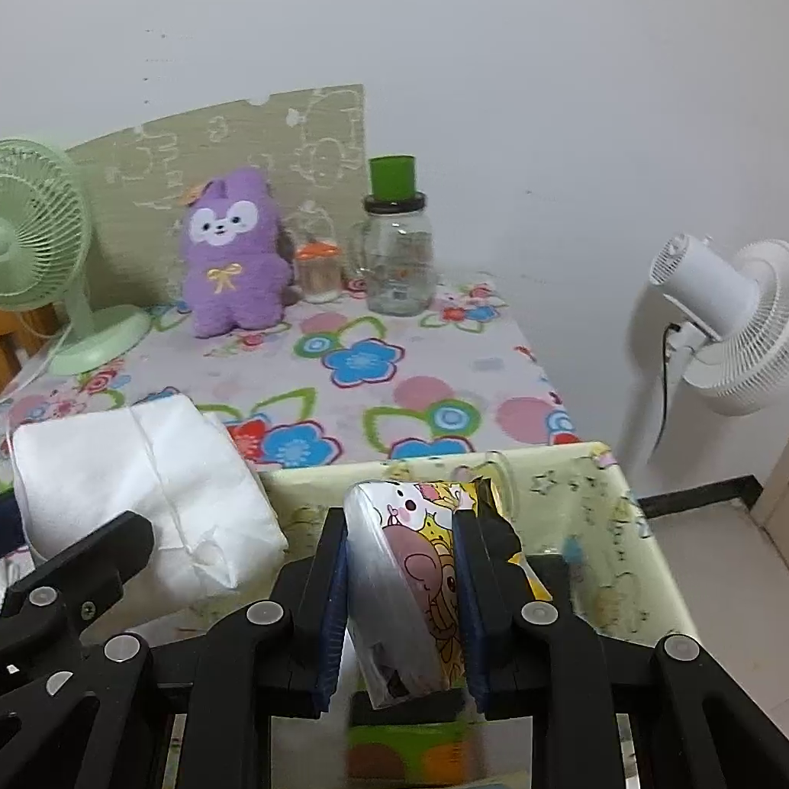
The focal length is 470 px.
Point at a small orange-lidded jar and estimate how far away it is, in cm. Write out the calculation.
Position in the image: (319, 272)
Endpoints: (295, 272), (342, 271)
Size in the image = √((342 - 295)² + (272 - 271)²) = 47 px
Physical size ≈ 6.0 cm
Distance = focal length · physical size / size in the image = 470 · 6.0 / 47 = 60.0 cm
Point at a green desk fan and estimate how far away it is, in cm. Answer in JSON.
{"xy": [20, 242], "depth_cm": 36.8}
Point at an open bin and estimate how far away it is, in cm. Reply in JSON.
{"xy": [603, 532], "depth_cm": 20.4}
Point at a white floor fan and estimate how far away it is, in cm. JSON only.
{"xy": [741, 326], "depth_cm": 52.9}
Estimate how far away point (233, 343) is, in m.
0.534
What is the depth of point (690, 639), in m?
0.063
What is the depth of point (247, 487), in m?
0.147
